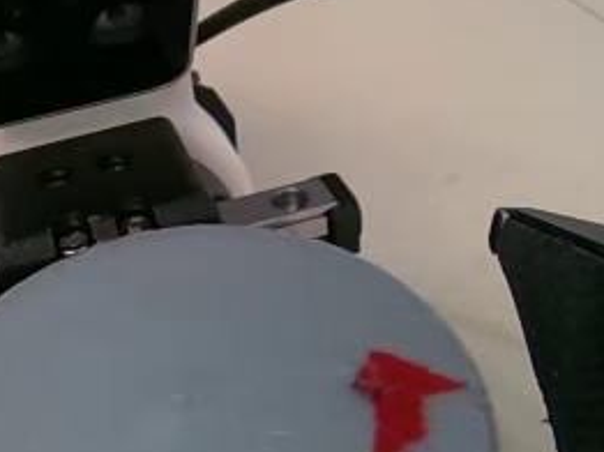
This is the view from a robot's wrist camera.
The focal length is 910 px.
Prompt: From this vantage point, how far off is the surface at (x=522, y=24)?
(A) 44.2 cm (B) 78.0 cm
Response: A

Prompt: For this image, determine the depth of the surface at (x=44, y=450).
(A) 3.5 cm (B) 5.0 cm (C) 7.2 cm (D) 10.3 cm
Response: C

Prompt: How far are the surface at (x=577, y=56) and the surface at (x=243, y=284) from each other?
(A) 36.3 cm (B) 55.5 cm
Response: A

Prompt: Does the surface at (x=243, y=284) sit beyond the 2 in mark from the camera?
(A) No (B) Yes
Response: B

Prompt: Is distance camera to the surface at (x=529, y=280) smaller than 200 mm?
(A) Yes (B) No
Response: A

